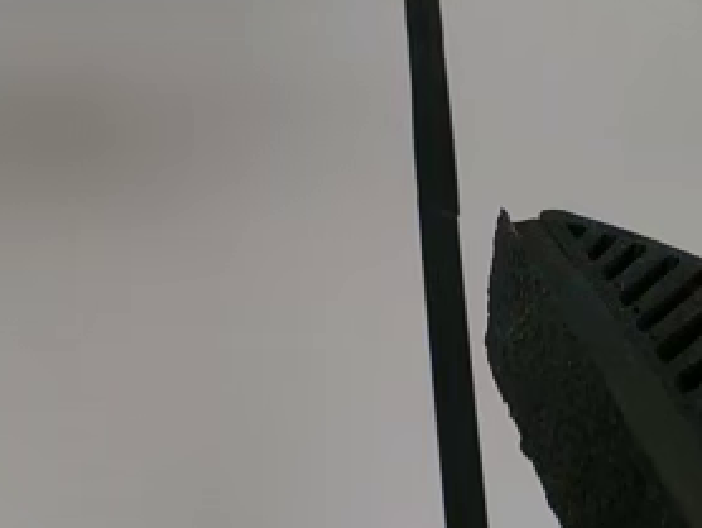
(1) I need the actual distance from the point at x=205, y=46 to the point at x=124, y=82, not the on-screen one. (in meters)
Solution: Roughly 0.046 meters
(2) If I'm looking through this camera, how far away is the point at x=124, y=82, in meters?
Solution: Roughly 0.482 meters
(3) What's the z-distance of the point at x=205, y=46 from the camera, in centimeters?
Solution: Roughly 49.5 centimeters
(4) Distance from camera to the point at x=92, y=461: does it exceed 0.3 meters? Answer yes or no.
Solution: Yes
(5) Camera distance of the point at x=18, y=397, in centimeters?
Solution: Roughly 42.3 centimeters
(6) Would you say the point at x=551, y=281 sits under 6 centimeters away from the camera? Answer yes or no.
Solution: No
